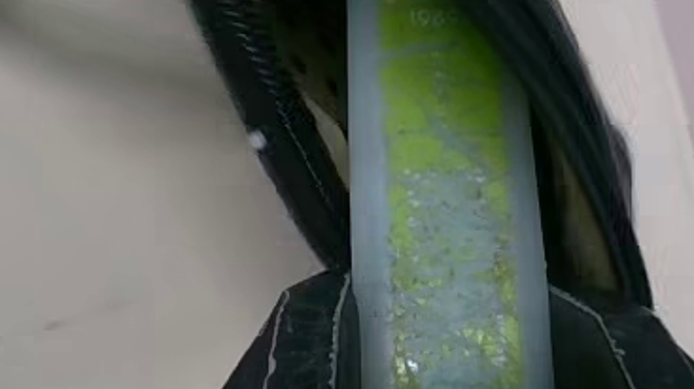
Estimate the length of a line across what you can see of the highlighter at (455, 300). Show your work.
True span ≈ 2.3 cm
Opposite edges: (356, 303), (549, 299)
Span in pixels = √((549 − 356)² + (303 − 299)²) = 193 px
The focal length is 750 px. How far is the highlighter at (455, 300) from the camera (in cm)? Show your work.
Depth = focal length × true span ÷ span in pixels = 750 × 2.3 ÷ 193 = 8.9 cm
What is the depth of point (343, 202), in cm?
9.8
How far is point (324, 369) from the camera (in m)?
0.071
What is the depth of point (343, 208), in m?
0.098
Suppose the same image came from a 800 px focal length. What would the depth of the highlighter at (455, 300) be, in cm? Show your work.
Depth = focal length × true span ÷ span in pixels = 800 × 2.3 ÷ 193 = 9.5 cm
